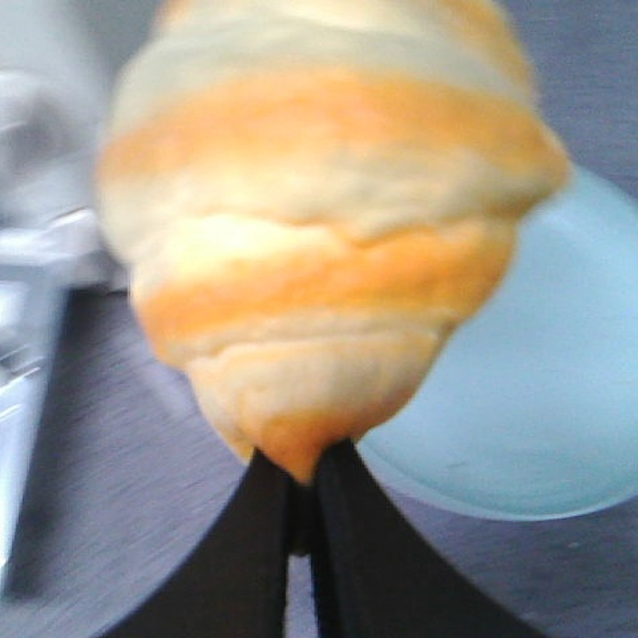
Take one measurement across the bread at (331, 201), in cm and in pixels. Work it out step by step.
True size ≈ 7.6 cm
Endpoints: (139, 50), (474, 313)
Size in pixels = √((474 - 139)² + (313 - 50)²) = 426 px
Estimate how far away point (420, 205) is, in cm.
10.1
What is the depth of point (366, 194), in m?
0.099
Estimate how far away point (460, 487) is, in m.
0.301
